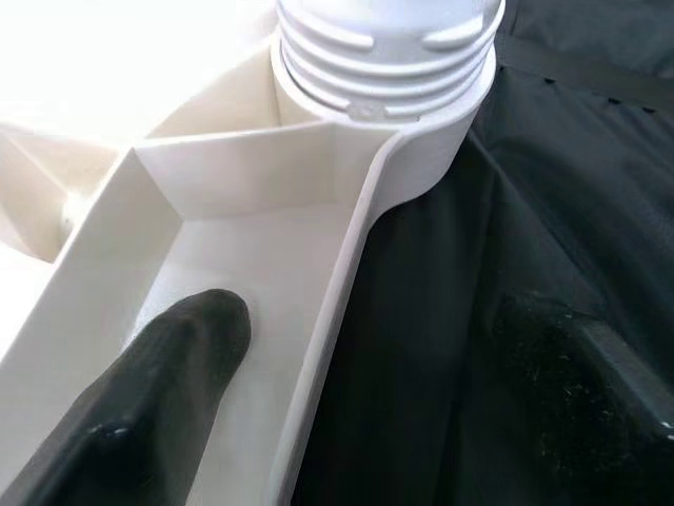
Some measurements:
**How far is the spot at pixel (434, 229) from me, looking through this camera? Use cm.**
16.0

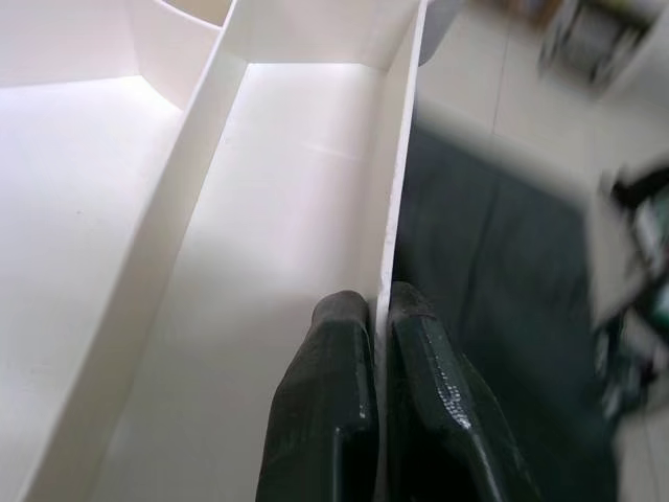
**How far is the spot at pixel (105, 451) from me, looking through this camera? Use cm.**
11.1

